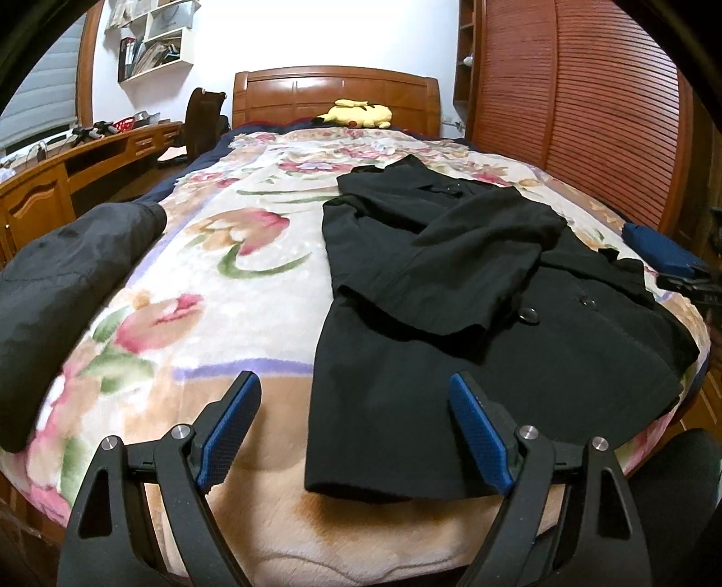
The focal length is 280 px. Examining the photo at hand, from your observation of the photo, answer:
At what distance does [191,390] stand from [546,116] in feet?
4.843

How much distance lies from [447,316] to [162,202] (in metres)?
0.583

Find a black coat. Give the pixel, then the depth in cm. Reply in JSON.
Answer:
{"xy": [474, 289], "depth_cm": 18.3}

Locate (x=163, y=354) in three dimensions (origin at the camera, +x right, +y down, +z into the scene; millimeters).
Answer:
(-125, 33, 149)

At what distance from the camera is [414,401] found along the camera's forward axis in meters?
0.118

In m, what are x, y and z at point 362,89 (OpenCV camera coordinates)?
(0.051, -1.409, 1.437)

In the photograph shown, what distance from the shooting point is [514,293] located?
180mm

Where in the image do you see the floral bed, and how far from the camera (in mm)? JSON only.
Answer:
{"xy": [253, 253], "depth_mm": 275}

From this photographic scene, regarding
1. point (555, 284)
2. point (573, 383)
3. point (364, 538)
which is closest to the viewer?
point (364, 538)

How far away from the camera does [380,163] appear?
732 mm

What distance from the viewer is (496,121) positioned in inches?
46.26

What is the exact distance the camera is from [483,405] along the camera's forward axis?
0.086 metres

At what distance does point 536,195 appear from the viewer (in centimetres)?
63.0

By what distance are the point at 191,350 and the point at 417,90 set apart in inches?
82.45

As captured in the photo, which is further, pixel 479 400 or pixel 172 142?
pixel 172 142

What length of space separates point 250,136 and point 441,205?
4.318ft

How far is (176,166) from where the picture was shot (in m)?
1.079

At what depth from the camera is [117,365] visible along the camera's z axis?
0.443 feet

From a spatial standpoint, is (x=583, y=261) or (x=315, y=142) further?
(x=315, y=142)
